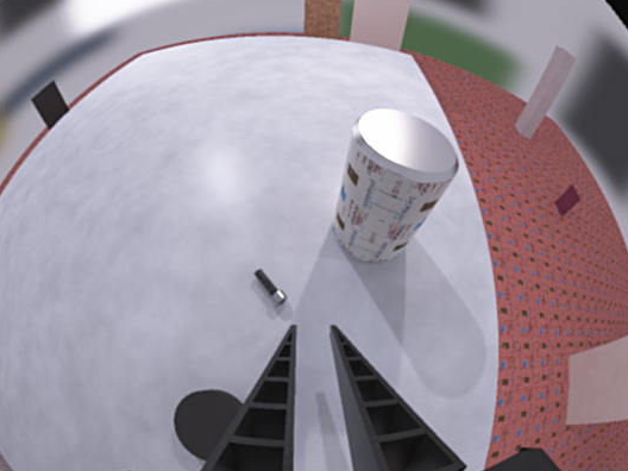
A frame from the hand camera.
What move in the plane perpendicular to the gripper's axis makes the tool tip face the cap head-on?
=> Left: 7.5 cm, down: 6.4 cm.
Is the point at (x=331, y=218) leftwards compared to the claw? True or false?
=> False.
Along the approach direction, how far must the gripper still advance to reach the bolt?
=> 4.4 cm.
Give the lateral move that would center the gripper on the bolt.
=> Left: 3.1 cm.
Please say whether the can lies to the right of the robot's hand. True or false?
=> True.
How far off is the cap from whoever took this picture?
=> 13.4 cm.
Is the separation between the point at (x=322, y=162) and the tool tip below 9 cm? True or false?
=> False.
